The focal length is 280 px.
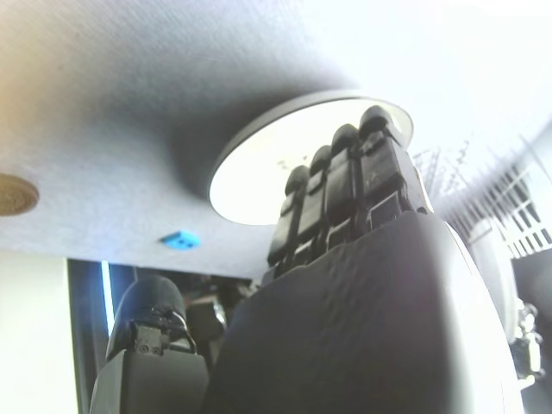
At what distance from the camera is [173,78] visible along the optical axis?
0.157 metres

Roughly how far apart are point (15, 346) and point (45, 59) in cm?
51.1

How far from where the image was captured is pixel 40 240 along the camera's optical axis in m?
0.255

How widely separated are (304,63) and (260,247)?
35.6 cm

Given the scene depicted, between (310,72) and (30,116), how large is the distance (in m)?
0.161

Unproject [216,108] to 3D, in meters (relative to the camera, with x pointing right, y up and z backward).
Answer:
(-0.052, 0.073, -0.186)

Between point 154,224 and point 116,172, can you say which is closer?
point 116,172

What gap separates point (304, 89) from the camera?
196 mm

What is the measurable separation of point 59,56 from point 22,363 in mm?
514

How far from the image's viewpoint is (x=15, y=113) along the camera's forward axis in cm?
14.3

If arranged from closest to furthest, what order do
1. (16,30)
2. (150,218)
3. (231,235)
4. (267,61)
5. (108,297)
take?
1. (16,30)
2. (267,61)
3. (150,218)
4. (231,235)
5. (108,297)

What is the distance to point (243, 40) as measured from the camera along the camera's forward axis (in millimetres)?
151

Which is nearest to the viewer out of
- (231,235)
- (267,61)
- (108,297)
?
(267,61)

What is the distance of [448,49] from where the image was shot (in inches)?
8.20

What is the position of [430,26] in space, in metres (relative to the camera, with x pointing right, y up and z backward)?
(0.089, 0.127, -0.184)

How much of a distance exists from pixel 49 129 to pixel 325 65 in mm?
169

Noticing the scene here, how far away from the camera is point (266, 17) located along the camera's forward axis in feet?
0.472

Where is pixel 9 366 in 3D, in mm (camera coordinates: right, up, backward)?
(-427, -220, -409)

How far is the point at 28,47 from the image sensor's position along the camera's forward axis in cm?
11.9

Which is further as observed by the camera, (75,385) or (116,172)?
(75,385)

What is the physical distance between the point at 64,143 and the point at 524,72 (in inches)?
15.37

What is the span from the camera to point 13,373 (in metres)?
0.407

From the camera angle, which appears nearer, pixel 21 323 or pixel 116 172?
pixel 116 172
